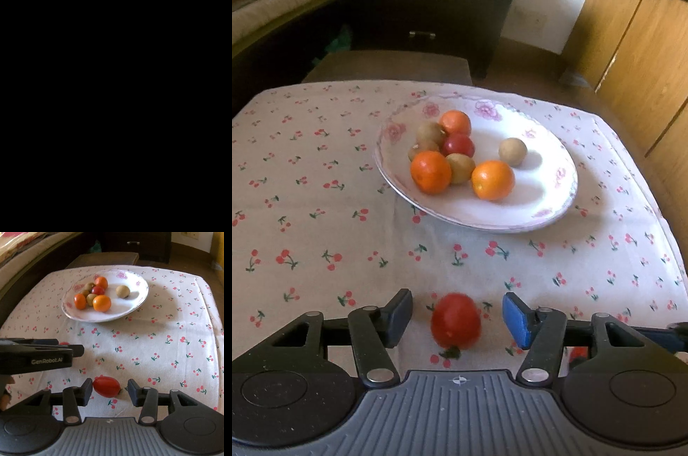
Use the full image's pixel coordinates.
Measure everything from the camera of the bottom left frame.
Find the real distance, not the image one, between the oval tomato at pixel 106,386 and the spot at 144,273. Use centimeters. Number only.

33

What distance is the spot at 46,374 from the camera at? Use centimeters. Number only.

21

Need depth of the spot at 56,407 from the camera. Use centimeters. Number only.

18

